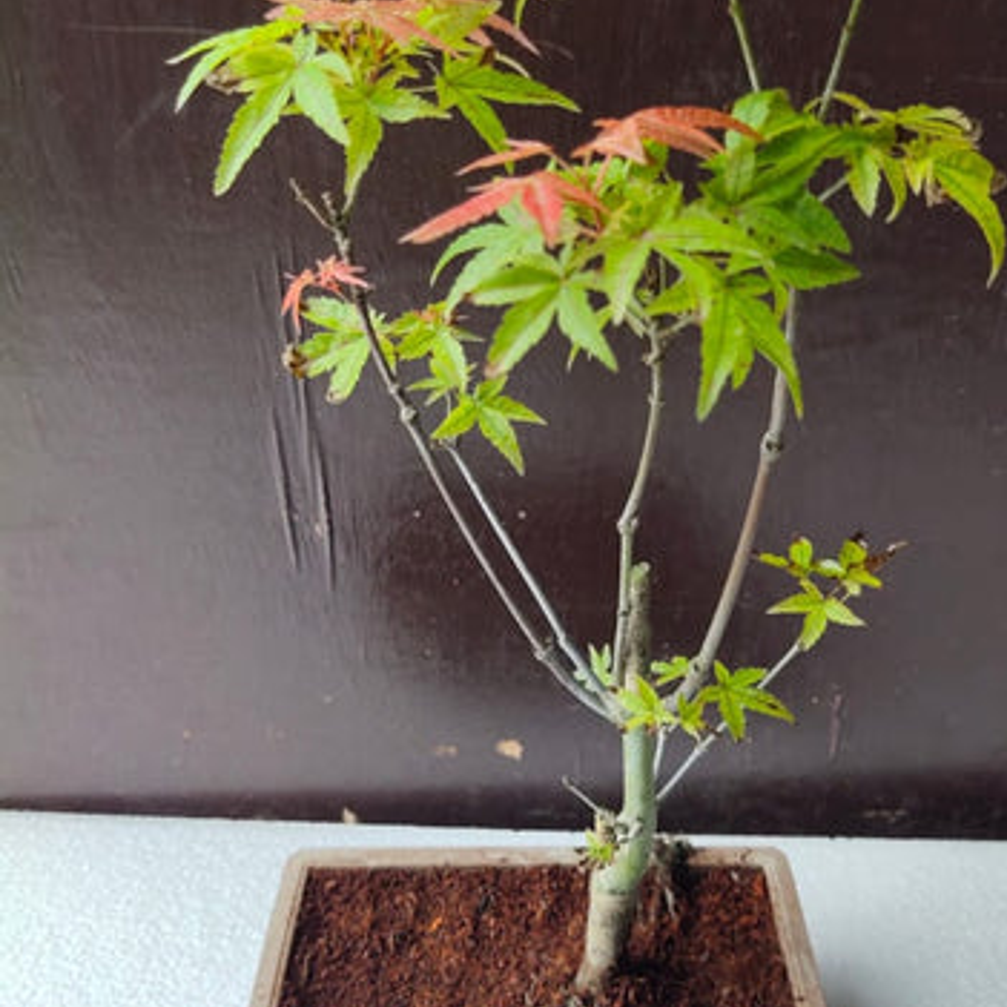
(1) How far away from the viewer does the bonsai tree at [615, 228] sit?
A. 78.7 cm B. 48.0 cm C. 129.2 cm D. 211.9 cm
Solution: B. 48.0 cm
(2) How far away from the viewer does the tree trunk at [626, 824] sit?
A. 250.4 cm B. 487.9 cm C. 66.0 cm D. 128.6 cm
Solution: C. 66.0 cm
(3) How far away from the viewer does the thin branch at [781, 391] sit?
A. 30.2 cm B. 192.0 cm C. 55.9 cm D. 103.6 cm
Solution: C. 55.9 cm
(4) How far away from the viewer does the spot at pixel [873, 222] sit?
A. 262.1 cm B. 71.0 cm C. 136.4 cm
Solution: B. 71.0 cm
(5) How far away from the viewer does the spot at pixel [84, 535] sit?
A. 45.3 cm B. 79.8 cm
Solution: B. 79.8 cm
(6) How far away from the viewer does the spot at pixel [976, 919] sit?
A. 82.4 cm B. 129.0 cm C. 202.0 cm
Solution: A. 82.4 cm
